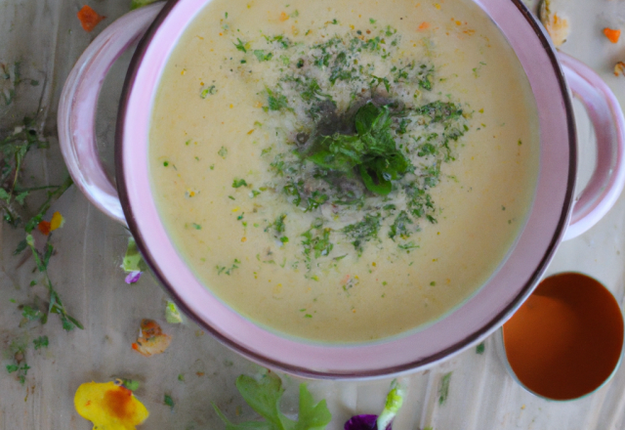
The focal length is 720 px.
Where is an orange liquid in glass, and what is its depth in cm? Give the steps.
Position in the image: (565, 337)
Edges: (534, 392), (596, 280)
Apparent span = sqrt((596 - 534)^2 + (392 - 280)^2) = 128 px
True span ≈ 5.5 cm
Distance from the camera = focal length * true span / apparent span = 720 * 5.5 / 128 = 30.9 cm
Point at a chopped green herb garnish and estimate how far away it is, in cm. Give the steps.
Position in the image: (363, 150)
Edges: (312, 145), (409, 161)
Apparent span = sqrt((409 - 312)^2 + (161 - 145)^2) = 98 px
True span ≈ 3.6 cm
Distance from the camera = focal length * true span / apparent span = 720 * 3.6 / 98 = 26.4 cm
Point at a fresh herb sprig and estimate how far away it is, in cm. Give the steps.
Position in the image: (48, 283)
Edges: (29, 234), (67, 330)
Apparent span = sqrt((67 - 29)^2 + (330 - 234)^2) = 103 px
True span ≈ 4.3 cm
Distance from the camera = focal length * true span / apparent span = 720 * 4.3 / 103 = 30.1 cm
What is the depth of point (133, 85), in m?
0.254
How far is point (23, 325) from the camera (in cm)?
30.2
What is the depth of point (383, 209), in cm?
27.1
